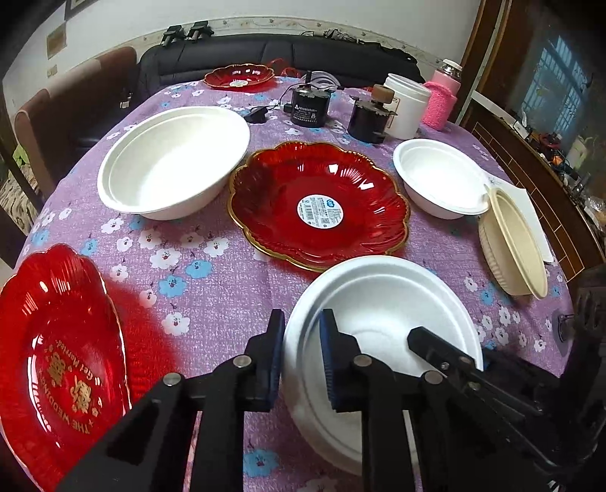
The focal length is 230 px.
Would taping a card over the right half of the image leave the smaller white bowl at column 439, row 178 mostly uncovered?
No.

Which side of the image centre has room free of the smaller white bowl at column 439, row 178, left or right?
Left.

